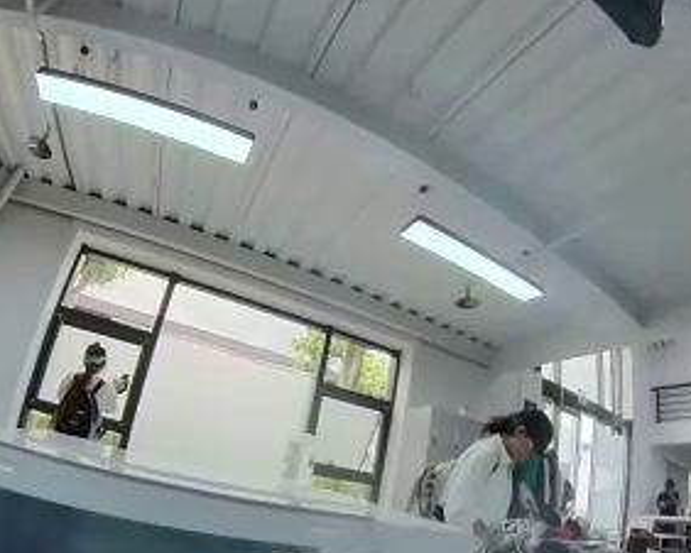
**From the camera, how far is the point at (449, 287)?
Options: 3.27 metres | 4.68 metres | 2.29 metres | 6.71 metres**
3.27 metres

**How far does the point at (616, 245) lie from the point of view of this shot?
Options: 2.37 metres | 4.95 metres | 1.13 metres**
2.37 metres

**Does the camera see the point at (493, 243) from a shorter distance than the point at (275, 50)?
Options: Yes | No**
No

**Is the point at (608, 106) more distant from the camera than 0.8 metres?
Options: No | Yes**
Yes

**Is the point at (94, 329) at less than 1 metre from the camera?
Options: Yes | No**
No

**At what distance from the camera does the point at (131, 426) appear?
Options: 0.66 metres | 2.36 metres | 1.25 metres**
2.36 metres

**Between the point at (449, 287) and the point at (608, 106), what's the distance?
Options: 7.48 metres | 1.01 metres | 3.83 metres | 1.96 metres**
1.96 metres

